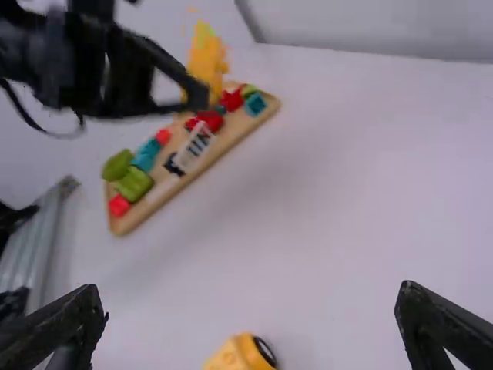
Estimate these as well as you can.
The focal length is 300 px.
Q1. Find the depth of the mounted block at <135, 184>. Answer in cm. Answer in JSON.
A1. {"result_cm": 55.0}

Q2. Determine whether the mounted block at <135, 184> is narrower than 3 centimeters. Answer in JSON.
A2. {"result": false}

